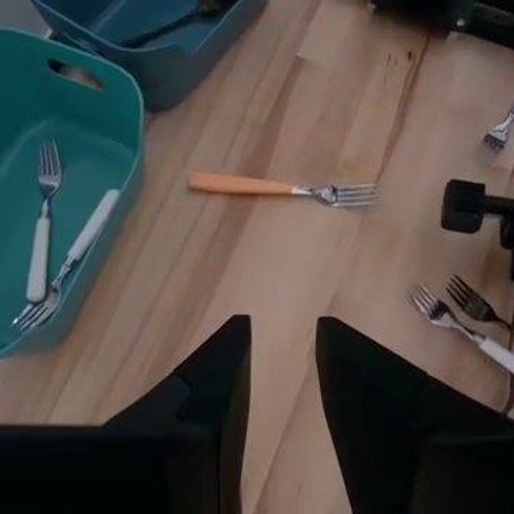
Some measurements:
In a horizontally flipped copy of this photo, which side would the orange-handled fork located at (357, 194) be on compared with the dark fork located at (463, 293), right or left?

Right.

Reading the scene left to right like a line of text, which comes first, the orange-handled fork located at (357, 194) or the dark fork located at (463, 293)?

The orange-handled fork.

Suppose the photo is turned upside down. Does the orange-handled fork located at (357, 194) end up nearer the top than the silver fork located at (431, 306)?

No.

